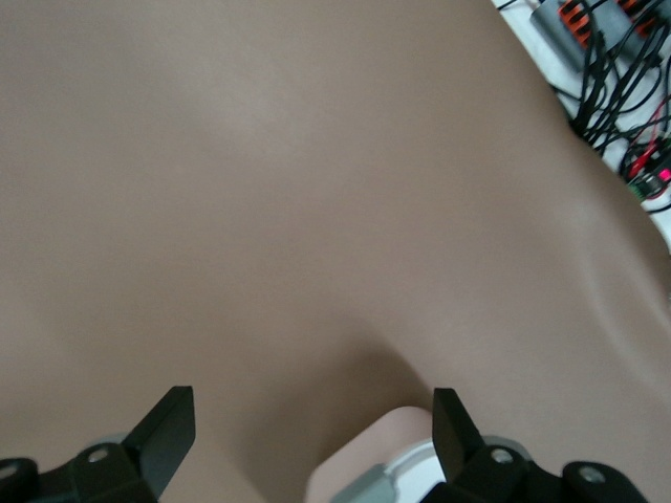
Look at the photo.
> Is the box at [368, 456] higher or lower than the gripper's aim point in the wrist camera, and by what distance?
The box at [368, 456] is 17.8 centimeters down.
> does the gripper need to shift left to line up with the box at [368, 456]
nope
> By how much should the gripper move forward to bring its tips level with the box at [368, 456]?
Still 25.9 centimeters.
